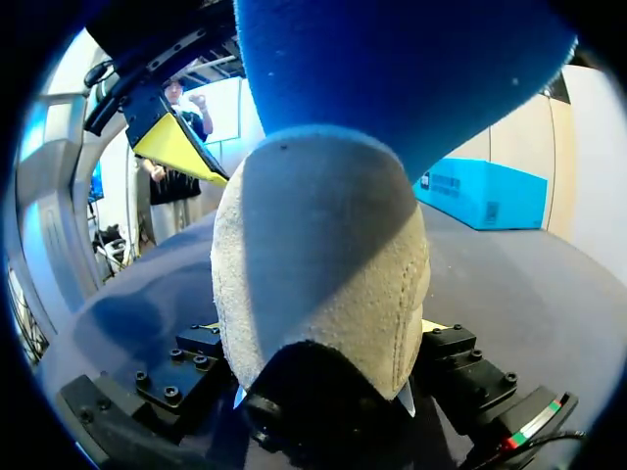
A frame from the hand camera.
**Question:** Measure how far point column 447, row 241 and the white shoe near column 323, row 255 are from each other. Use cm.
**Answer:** 30.9 centimetres.

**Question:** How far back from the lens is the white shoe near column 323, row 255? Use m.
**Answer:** 0.051 metres.

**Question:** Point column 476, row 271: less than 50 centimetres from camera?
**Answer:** Yes.

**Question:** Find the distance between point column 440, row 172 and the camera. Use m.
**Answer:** 0.456 metres.

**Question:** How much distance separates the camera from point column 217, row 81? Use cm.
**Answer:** 133.4 centimetres.

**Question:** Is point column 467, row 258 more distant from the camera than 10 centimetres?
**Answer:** Yes.

